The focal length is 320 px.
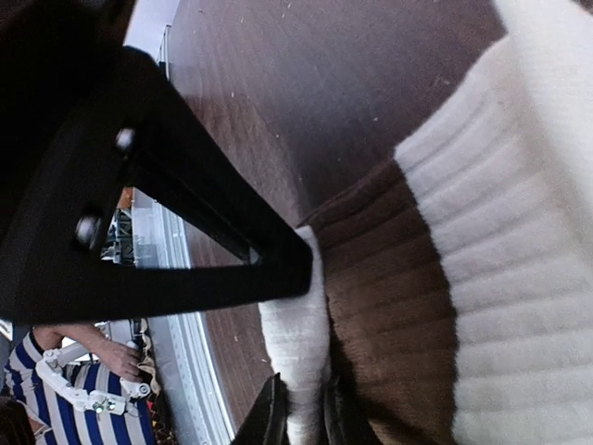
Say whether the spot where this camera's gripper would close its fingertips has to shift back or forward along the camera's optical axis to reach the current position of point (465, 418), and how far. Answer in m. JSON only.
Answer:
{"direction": "back", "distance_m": 0.037}

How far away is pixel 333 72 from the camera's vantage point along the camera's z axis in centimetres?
9.3

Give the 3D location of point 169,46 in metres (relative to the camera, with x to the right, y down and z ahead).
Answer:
(-0.198, -0.261, 0.394)

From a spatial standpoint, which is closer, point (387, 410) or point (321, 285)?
point (387, 410)

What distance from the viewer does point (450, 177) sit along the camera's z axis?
62 millimetres

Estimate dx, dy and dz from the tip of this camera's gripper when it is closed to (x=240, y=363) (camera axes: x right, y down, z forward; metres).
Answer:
(-0.036, 0.026, 0.070)

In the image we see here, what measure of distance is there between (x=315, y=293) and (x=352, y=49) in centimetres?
7.6

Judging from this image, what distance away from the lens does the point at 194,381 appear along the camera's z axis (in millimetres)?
250

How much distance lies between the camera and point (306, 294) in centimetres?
9.4

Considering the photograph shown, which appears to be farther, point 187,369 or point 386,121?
point 187,369

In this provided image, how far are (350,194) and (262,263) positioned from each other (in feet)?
0.10

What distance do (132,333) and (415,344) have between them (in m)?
0.82

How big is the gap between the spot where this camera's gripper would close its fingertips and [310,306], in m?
0.03

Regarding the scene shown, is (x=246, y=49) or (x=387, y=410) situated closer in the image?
(x=387, y=410)

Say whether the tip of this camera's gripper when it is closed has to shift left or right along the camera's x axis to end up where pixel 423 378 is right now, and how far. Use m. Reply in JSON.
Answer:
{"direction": "right", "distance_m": 0.028}

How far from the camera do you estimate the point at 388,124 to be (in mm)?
76

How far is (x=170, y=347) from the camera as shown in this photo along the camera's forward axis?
0.33m

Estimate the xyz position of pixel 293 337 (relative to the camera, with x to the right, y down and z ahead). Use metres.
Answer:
(-0.002, 0.034, 0.088)

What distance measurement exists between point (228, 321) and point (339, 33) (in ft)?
0.51

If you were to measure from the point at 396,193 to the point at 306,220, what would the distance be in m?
0.04

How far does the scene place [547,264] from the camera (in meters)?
0.04

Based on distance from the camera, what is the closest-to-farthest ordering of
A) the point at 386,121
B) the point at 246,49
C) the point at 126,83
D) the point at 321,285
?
the point at 126,83, the point at 386,121, the point at 321,285, the point at 246,49

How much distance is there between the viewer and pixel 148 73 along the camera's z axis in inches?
2.41

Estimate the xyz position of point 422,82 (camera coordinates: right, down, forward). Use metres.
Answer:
(0.029, -0.033, 0.066)

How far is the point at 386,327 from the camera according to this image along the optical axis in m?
0.08

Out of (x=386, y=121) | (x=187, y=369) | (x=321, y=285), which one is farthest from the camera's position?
(x=187, y=369)

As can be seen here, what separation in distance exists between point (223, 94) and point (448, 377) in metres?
0.18
